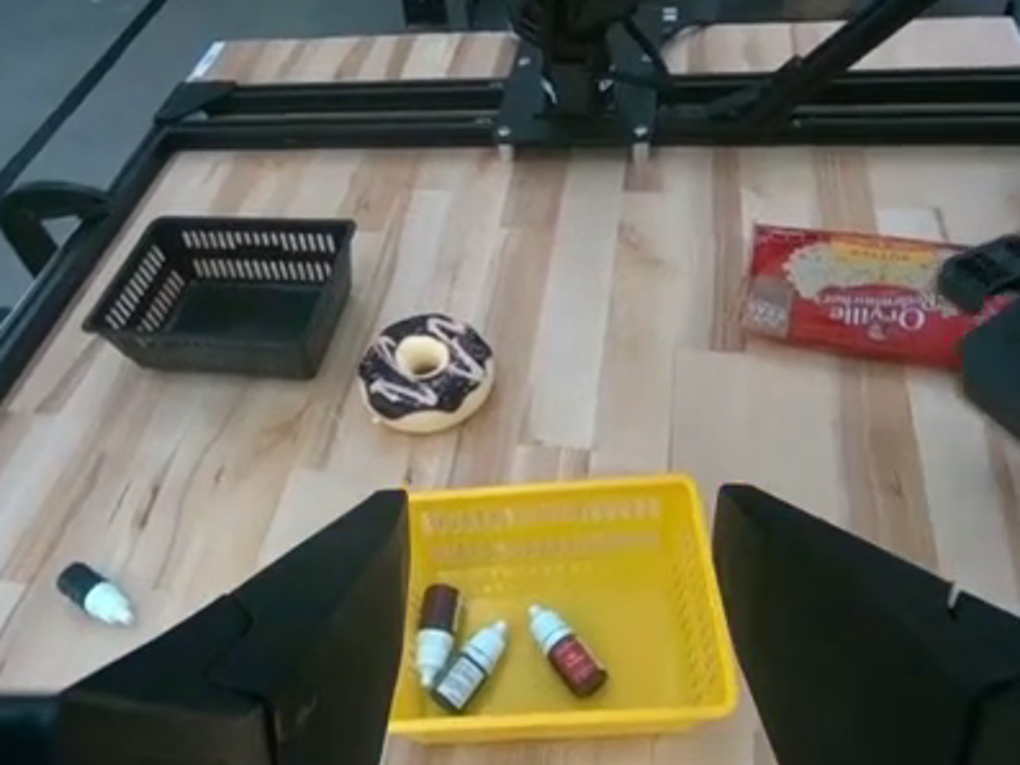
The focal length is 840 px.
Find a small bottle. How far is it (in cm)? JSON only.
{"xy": [579, 671], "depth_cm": 38.4}
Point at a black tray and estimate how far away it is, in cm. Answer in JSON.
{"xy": [224, 299], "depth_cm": 60.5}
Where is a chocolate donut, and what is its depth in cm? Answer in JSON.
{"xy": [425, 365], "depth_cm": 51.0}
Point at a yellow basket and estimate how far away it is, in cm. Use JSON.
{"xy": [584, 548], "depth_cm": 43.2}
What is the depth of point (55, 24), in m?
3.164
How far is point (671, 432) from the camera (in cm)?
48.4
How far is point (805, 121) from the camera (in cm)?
64.0
